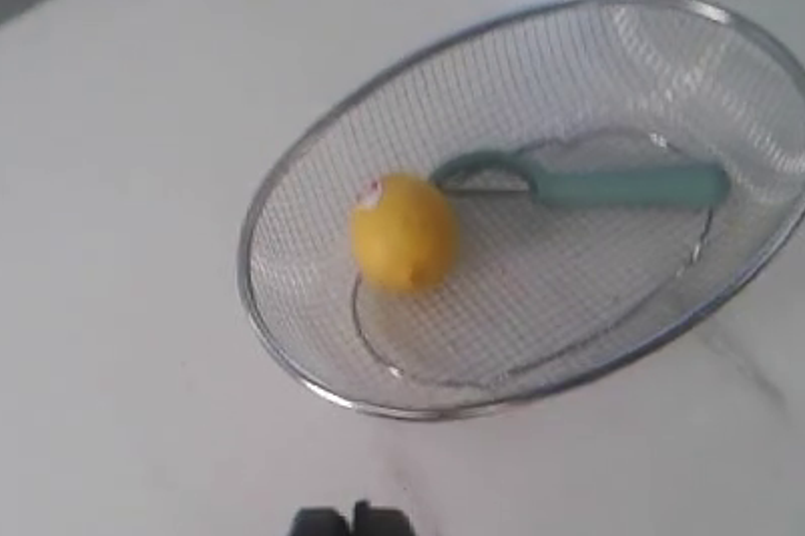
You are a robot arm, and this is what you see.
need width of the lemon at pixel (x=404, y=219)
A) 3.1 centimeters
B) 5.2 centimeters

B

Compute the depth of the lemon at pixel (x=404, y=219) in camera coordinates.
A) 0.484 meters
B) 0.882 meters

A

